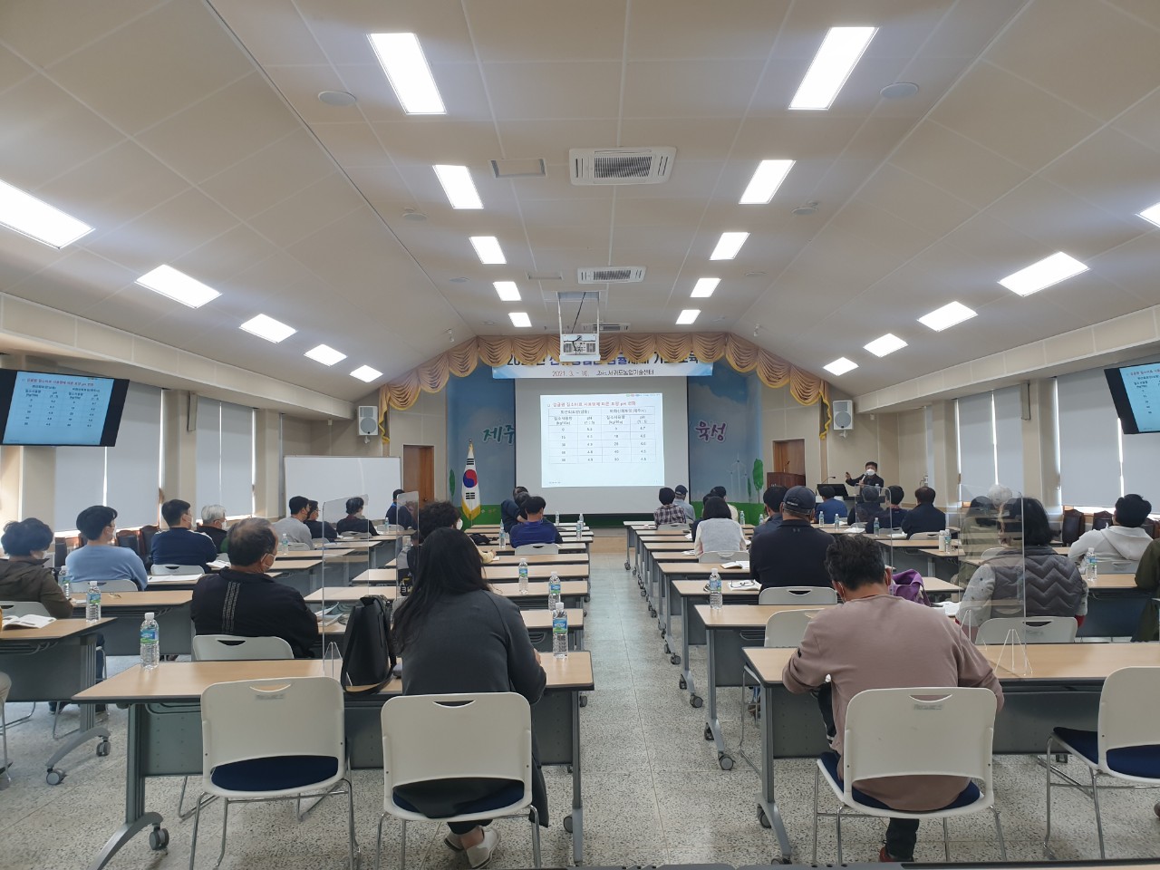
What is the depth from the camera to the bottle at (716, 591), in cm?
479.9
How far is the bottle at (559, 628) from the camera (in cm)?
356.1
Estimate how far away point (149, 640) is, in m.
3.40
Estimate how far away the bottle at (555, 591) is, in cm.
483.8
